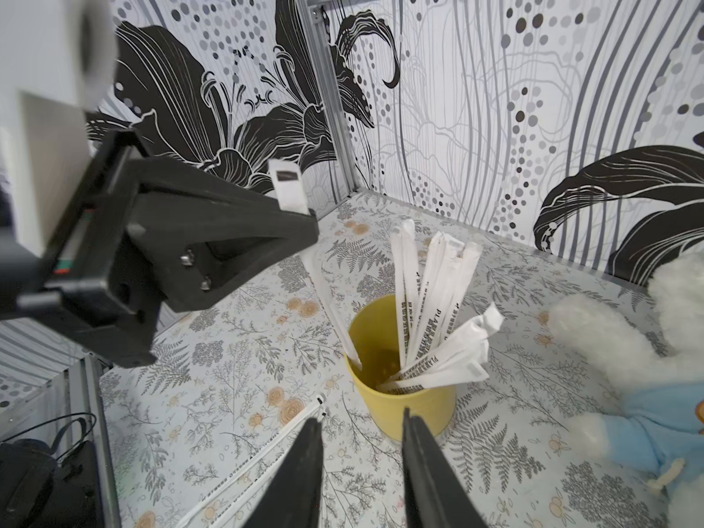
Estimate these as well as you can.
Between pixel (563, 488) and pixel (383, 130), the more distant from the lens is pixel (383, 130).
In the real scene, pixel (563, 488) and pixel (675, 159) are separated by 0.395 m, point to point.
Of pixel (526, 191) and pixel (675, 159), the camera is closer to pixel (675, 159).
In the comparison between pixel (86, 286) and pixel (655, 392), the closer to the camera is pixel (86, 286).
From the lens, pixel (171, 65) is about 0.547 m away.
